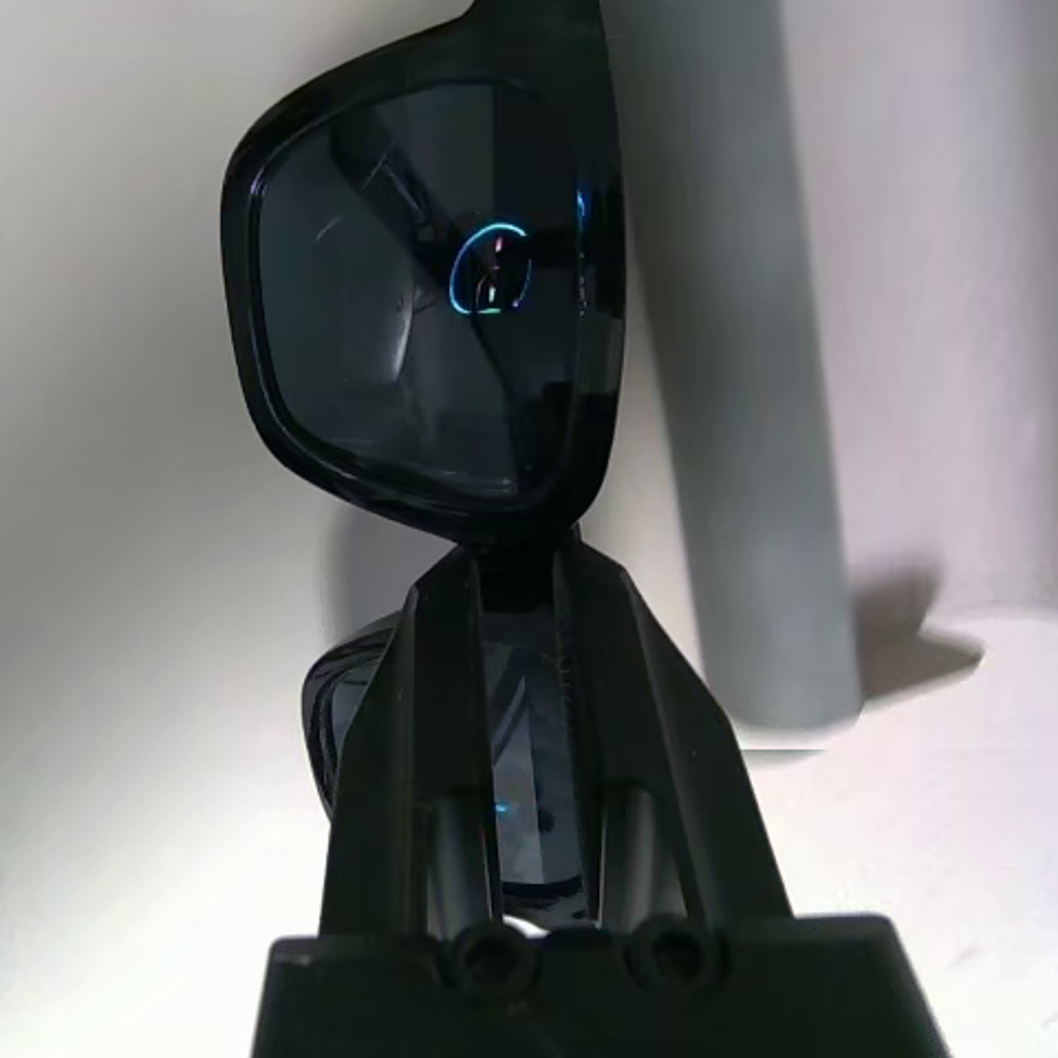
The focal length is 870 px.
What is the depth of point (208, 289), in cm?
16.0
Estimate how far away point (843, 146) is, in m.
0.18
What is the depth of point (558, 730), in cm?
12.4
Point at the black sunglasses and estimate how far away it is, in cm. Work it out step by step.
Pixel: (426, 311)
Edges: (226, 283), (625, 271)
Span in pixels = √((625 − 226)² + (283 − 271)²) = 399 px
Actual span ≈ 5.5 cm
Distance from the camera = focal length × actual span / span in pixels = 870 × 5.5 / 399 = 12.0 cm
